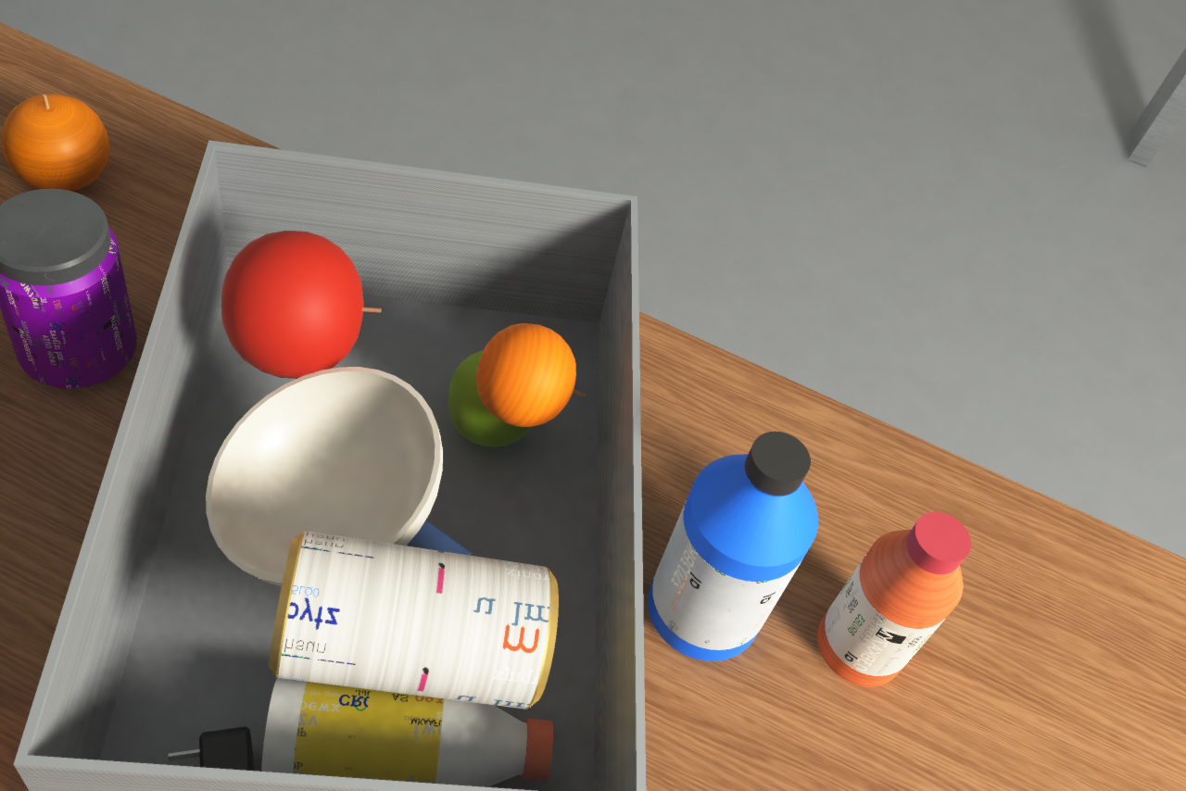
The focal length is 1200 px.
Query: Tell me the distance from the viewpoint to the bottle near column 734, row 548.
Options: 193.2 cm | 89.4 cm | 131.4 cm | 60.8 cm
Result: 60.8 cm
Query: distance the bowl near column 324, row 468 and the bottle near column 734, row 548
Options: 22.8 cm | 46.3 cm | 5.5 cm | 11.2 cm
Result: 22.8 cm
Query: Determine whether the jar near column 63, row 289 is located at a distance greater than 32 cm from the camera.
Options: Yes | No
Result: Yes
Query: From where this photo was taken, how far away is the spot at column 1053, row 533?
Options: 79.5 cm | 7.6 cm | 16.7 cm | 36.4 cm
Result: 79.5 cm
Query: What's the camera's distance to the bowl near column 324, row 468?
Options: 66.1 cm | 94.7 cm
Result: 66.1 cm
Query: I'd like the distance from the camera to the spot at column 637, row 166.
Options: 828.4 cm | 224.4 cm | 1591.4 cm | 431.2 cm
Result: 224.4 cm
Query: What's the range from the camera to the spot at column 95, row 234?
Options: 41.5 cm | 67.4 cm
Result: 67.4 cm
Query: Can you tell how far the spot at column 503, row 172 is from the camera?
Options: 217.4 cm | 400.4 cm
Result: 217.4 cm
